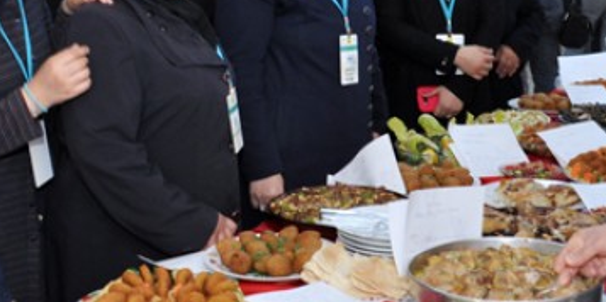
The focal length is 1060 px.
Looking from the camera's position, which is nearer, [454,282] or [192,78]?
[454,282]

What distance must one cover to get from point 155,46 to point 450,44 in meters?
1.65

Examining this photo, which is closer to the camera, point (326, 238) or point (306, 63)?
point (326, 238)

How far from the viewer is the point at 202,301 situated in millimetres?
1741

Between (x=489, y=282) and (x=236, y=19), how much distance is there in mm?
1188

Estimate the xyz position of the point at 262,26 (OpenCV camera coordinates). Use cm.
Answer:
(-11, -33, 278)

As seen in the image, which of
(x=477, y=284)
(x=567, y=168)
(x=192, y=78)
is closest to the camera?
(x=477, y=284)

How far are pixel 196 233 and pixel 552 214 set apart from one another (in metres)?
0.77

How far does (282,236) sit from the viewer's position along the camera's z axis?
6.75 feet

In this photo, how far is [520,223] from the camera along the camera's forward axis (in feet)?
7.38

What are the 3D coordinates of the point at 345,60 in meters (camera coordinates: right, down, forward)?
(0.12, -0.25, 2.91)

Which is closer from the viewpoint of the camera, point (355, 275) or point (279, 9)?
point (355, 275)

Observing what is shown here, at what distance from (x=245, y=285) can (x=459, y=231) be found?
0.43 metres

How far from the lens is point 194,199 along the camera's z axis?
2.24 metres

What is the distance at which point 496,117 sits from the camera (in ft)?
10.9

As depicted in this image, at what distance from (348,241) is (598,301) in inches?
19.5

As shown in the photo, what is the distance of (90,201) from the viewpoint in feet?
7.30

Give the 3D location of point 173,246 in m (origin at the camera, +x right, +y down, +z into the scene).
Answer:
(-0.26, 0.19, 2.15)

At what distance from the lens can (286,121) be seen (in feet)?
9.63

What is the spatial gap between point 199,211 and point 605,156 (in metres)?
1.17

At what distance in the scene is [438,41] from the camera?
11.9 ft

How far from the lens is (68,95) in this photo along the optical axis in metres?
2.04

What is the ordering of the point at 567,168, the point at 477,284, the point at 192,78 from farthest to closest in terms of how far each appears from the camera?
1. the point at 567,168
2. the point at 192,78
3. the point at 477,284
